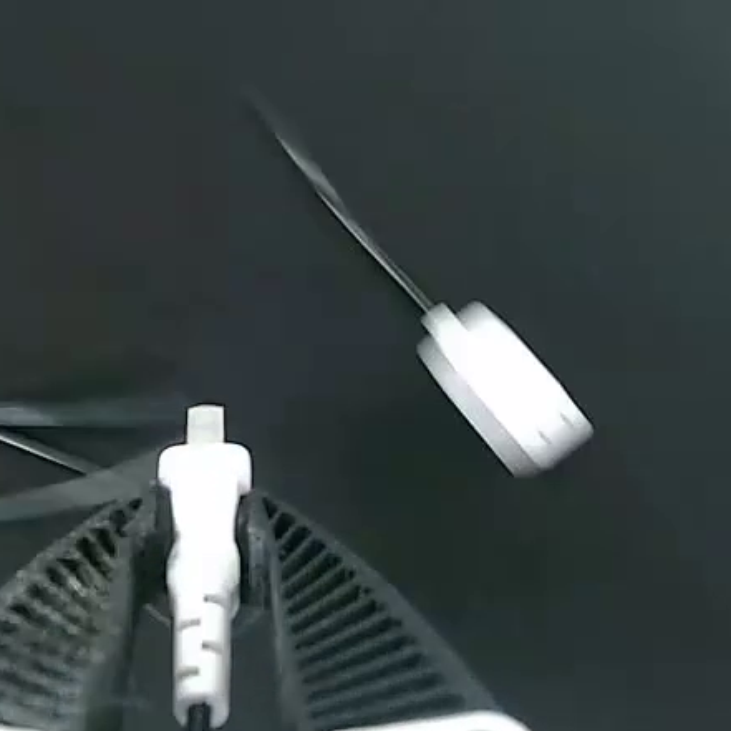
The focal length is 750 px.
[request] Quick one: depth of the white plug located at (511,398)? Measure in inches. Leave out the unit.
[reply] 10.9
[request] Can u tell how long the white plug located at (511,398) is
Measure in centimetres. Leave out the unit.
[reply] 7.6
